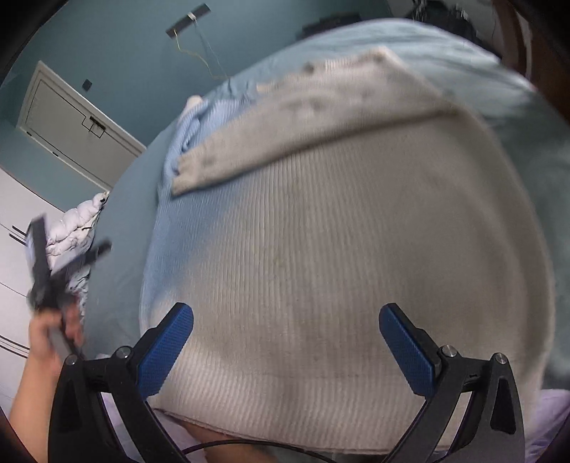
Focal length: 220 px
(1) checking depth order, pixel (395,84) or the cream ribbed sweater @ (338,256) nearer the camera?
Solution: The nearer one is the cream ribbed sweater @ (338,256).
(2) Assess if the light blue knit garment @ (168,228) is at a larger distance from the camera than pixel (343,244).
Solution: yep
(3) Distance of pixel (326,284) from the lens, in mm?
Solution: The depth is 172 mm.
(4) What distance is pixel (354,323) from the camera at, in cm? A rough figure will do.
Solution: Close to 15 cm.
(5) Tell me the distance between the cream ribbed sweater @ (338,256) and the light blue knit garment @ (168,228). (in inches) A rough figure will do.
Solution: Close to 10 in.
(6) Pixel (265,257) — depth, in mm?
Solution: It's about 208 mm away.
